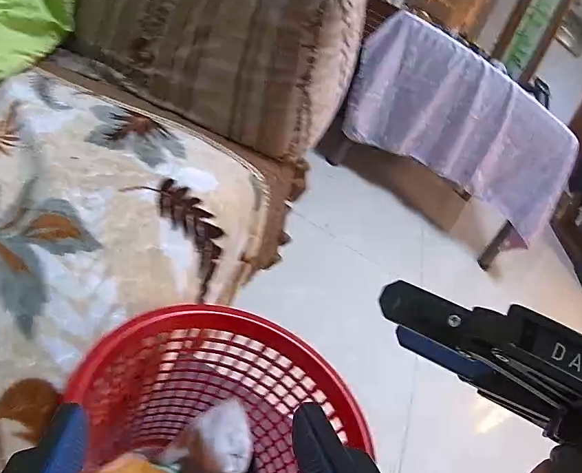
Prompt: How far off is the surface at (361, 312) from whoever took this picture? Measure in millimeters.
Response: Depth: 1143 mm.

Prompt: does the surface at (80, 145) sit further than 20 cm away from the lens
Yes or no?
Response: yes

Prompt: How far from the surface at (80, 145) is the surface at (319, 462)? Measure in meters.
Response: Around 0.412 m, point to point.

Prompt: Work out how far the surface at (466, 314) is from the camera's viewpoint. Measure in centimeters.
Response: Looks like 16.6 cm.

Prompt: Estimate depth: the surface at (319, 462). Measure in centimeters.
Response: I'd estimate 9.0 cm.

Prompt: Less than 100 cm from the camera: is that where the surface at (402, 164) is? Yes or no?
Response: no

